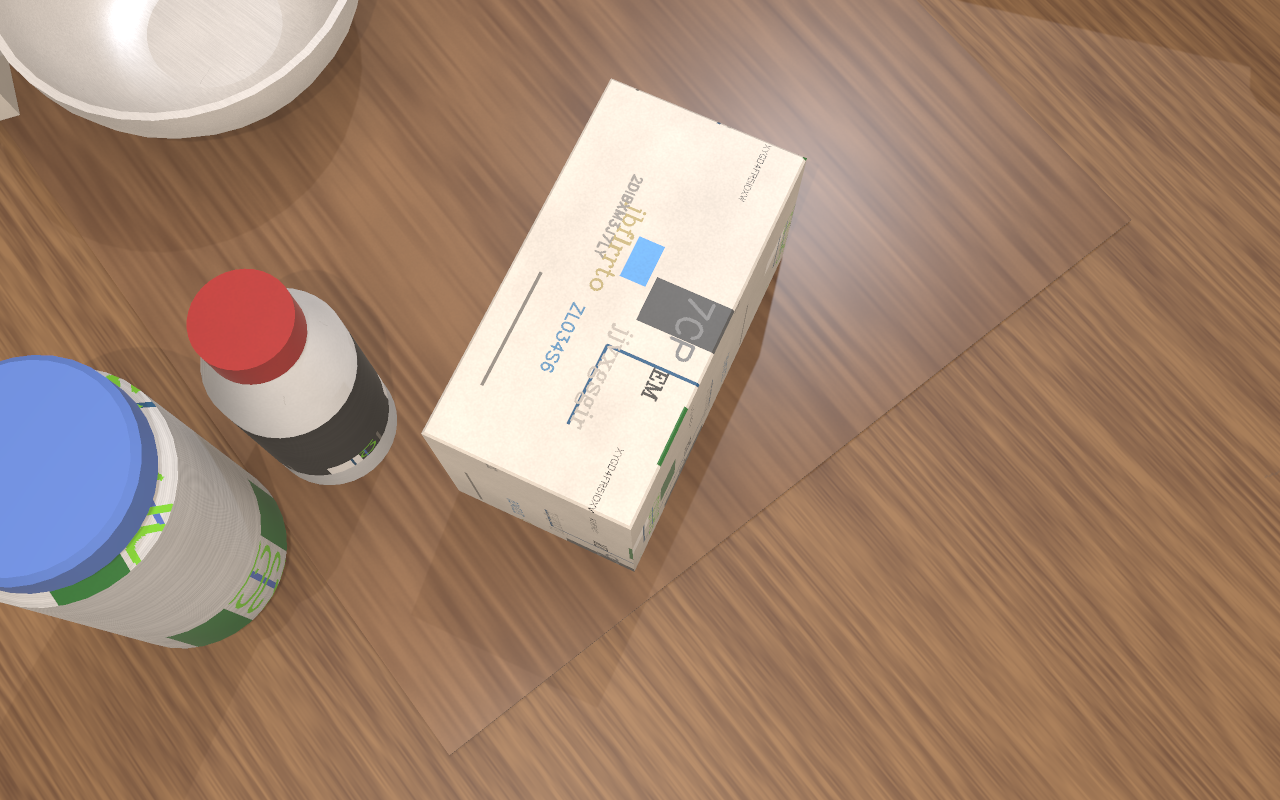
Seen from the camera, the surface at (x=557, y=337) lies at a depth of 377 millimetres.
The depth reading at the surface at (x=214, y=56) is 489 millimetres.
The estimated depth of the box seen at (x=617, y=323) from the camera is 378 millimetres.
